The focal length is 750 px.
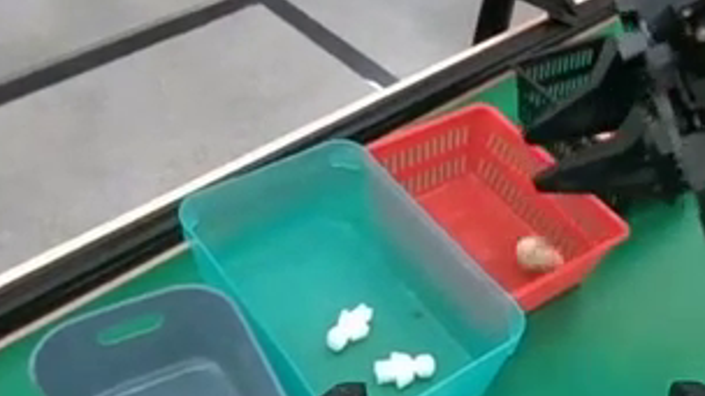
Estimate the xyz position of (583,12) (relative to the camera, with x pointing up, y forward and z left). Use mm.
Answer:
(178, 727, -223)

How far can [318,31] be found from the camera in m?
2.279

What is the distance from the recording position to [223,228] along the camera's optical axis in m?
0.492

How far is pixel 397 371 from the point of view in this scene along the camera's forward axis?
442 millimetres

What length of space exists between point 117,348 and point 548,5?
51.1 centimetres

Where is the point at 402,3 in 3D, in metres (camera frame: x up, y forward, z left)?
(0.600, 2.427, -0.164)

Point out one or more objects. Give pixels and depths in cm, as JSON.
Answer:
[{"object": "red bin", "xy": [499, 191], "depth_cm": 55.1}]

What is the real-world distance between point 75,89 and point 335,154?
5.402 feet

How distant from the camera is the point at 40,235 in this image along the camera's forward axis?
5.404ft

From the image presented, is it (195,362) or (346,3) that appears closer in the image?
(195,362)

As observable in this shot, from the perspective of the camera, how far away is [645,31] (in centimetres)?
41.5

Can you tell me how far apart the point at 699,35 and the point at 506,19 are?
1.357 ft

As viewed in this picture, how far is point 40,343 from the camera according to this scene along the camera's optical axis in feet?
1.280

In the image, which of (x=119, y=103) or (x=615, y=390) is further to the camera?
(x=119, y=103)

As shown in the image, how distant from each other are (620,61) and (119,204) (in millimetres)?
1452

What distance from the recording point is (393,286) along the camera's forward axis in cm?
49.5

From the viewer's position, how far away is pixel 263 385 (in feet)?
1.300

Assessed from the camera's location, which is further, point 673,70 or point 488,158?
point 488,158
